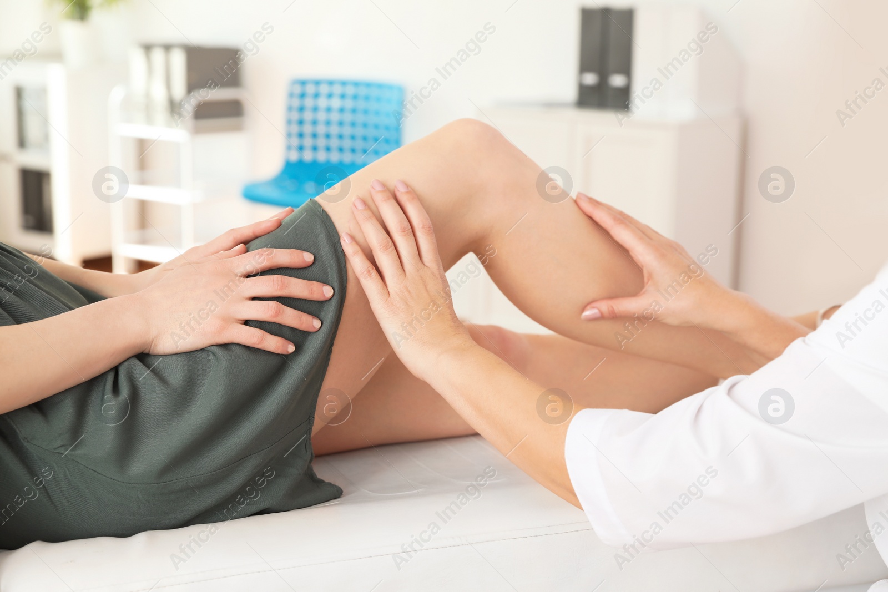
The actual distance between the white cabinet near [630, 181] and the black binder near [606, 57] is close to 0.44 m.
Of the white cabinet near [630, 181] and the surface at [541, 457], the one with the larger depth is the white cabinet near [630, 181].
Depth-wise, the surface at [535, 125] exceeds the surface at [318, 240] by 1.99 m.
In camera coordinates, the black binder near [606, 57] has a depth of 3.90 m.
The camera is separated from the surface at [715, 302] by 2.05 m.
